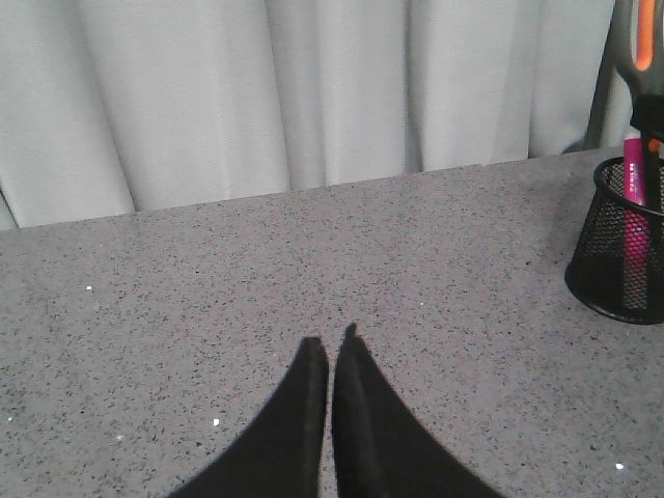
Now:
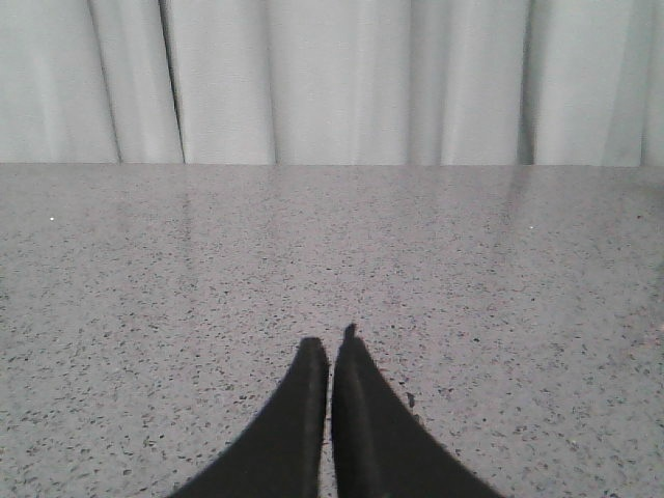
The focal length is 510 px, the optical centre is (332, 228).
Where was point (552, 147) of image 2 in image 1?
[441, 152]
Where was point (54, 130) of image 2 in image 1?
out of view
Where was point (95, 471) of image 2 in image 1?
out of view
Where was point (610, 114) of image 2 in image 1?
[497, 115]
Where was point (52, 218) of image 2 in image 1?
out of view
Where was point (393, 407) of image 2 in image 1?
on the gripper
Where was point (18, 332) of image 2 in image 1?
out of view
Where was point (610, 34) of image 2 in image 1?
[495, 33]
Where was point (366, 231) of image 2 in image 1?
[244, 346]
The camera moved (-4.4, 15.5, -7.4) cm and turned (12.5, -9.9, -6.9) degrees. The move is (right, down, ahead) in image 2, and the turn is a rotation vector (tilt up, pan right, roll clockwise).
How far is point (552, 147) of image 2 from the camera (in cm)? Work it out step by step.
Match in image 1: (441, 152)
Lens distortion: small
Without the rotation = (441, 152) rotated by (-12.5, 9.9, 6.9) degrees = (539, 283)
Parallax in y = 283 - 147 = 136 px
Pixels from centre = 283 - 228 = 55 px
Depth = (focal length × move down - pixels from centre × move ahead) / parallax = (510 × 15.5 - 55 × (-7.4)) / 136 = (7905 - (-407)) / 136 = 8312 / 136 = 61.1 cm
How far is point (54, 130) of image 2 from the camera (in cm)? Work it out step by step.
Match in image 1: out of view, so can't triangulate
Estimated depth ≈ 58.2 cm
